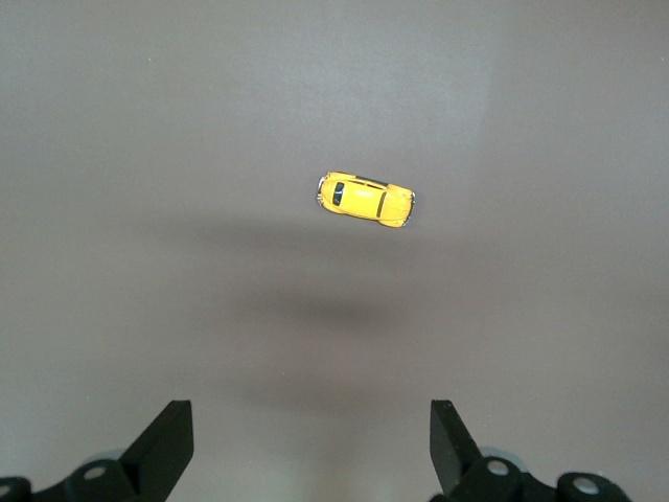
Q1. Do you have the car in sight?
A1. Yes.

